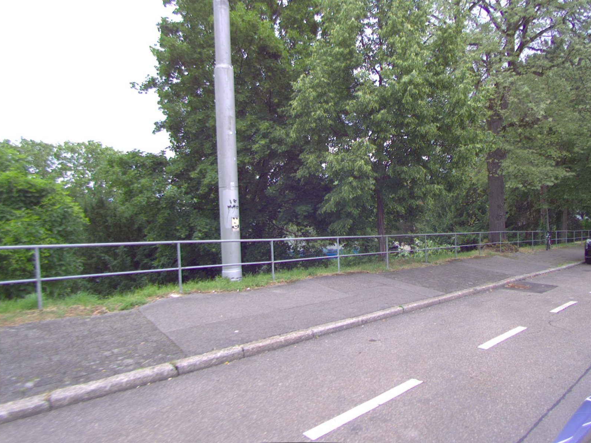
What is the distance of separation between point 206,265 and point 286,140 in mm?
5118

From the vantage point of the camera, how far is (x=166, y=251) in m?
12.9

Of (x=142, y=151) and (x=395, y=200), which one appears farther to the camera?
(x=142, y=151)

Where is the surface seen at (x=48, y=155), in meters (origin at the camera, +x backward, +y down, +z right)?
(-42.74, -7.27, -28.35)

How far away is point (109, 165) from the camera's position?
12.9 meters

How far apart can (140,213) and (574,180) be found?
22.6 meters

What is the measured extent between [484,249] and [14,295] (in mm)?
15761

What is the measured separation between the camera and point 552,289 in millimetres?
8395

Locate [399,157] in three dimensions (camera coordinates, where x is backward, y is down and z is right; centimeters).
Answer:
(-1047, -176, 299)

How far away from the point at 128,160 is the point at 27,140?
1702 inches

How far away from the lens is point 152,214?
13.5 m

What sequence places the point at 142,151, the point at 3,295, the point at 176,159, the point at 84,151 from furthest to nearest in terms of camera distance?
the point at 84,151 > the point at 176,159 > the point at 142,151 > the point at 3,295

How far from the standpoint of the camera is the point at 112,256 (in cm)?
1695

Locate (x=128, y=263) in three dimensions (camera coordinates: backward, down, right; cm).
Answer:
(-1696, 185, -761)

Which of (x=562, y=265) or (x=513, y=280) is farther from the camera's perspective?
(x=562, y=265)

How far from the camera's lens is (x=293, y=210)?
1254 cm

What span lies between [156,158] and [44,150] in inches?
1594

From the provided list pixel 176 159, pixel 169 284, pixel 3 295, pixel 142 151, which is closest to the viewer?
pixel 3 295

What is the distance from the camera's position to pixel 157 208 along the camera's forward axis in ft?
44.5

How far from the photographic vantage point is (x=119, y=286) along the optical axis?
47.3ft

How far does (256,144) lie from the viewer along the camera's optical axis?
1029 centimetres

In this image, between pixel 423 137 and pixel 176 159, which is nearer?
pixel 423 137

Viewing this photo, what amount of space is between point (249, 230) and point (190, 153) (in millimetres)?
4027
